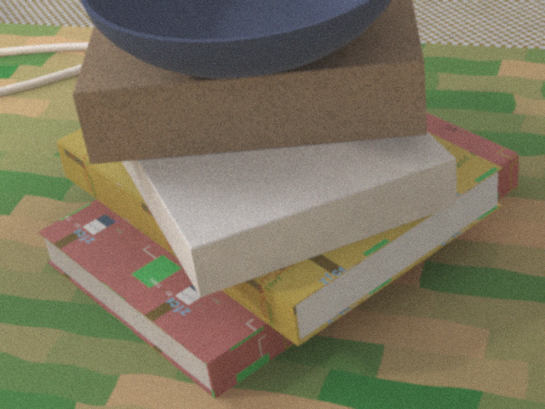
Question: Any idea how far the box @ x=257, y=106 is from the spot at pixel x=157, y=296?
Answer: 12.0 centimetres

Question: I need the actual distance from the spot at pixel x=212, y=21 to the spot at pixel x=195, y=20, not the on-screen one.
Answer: 1.1 centimetres

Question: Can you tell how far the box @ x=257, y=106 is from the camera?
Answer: 59.9 centimetres

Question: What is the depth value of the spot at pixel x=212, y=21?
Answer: 63.6 centimetres

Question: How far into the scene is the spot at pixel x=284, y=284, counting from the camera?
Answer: 57.2 centimetres

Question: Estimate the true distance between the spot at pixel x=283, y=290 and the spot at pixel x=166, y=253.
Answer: 10.7 centimetres

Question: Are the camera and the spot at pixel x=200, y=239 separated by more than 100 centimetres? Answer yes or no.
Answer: no

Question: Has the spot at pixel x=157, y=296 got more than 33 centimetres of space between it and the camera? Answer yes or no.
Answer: yes

